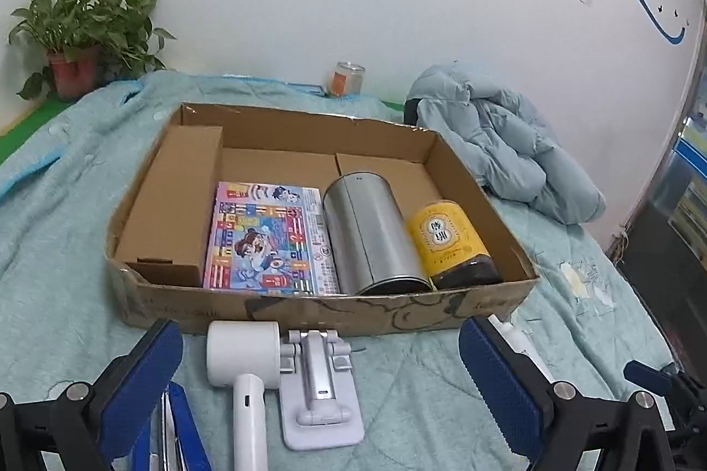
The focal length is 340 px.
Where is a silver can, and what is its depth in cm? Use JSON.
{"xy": [367, 224], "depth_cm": 33.7}
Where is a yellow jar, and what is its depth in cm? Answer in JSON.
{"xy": [449, 243], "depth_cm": 33.1}
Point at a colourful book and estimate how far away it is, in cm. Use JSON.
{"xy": [263, 237], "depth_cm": 35.8}
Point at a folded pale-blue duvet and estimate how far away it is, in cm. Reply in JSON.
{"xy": [504, 147], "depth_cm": 57.6}
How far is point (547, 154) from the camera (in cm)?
55.6
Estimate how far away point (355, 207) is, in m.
0.359
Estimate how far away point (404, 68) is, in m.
0.963
